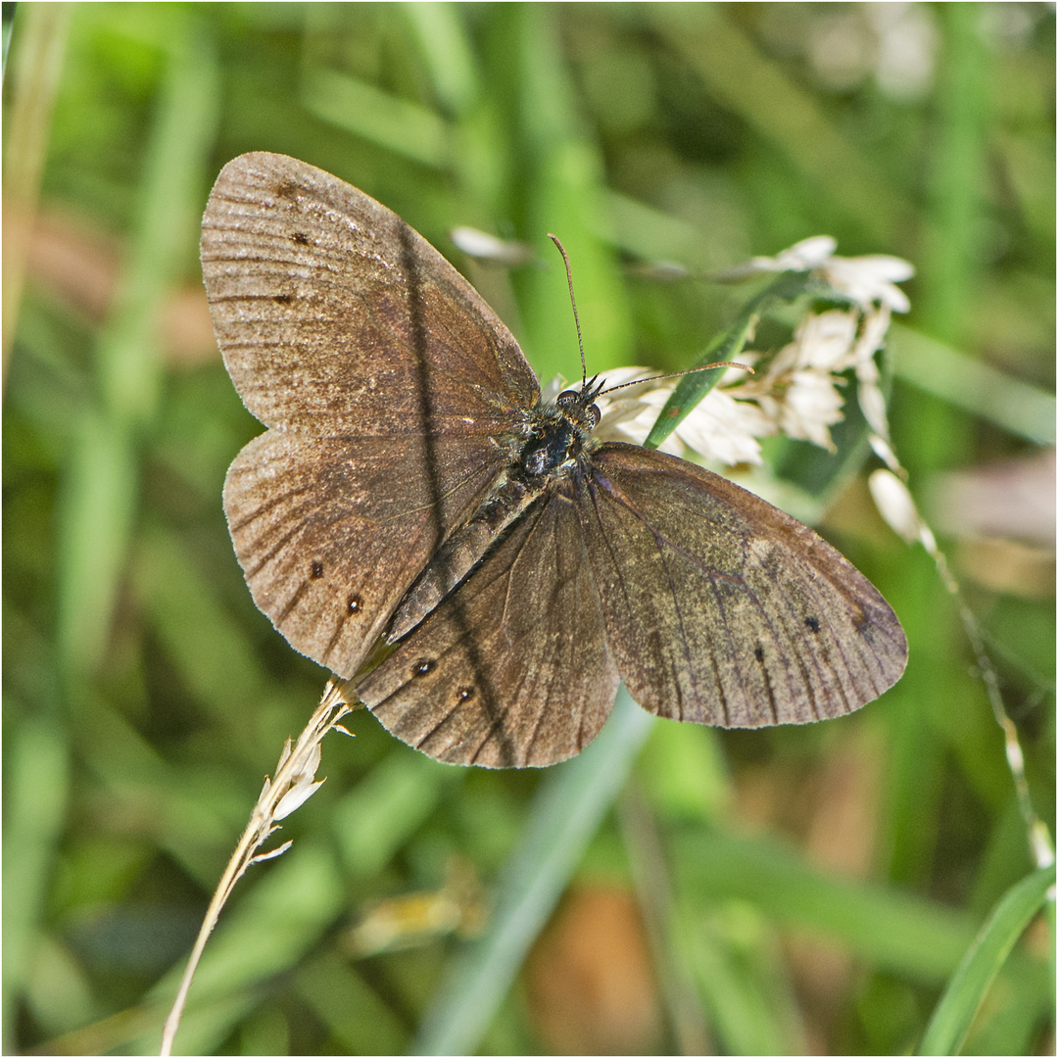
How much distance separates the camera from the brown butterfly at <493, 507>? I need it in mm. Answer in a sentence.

From the lens, the brown butterfly at <493, 507> is about 80 millimetres away.

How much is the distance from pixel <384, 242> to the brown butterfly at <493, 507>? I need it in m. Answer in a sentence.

The brown butterfly at <493, 507> lies at a distance from pixel <384, 242> of about 0.016 metres.

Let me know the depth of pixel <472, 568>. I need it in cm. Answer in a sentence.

Relative to the camera, pixel <472, 568> sits at a depth of 7.8 centimetres.

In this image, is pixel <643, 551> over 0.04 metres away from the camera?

Yes.

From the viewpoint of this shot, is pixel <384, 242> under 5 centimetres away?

No.

